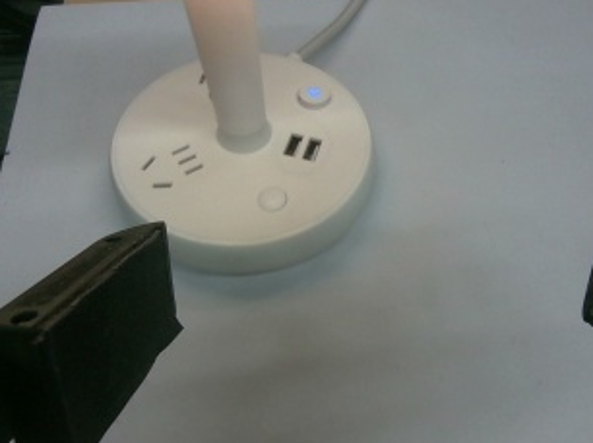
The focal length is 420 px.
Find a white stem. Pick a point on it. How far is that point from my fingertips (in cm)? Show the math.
Where the fingertips would meet: at (375, 250), depth ≈ 11.4 cm
White stem: at (249, 128), depth ≈ 17.7 cm
Forward = object depth - fingertip depth = 17.7 - 11.4 = 6.3 cm
Right of the fingertips ≈ -4.8 cm
Down from the fingertips ≈ -4.7 cm
Total distance = sqrt(forward^2 + right^2 + down^2) = sqrt(6.3^2 + (-4.8)^2 + (-4.7)^2) = 9.2 cm
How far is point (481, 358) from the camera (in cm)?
17.6
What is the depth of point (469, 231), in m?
0.208
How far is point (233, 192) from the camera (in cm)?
17.4
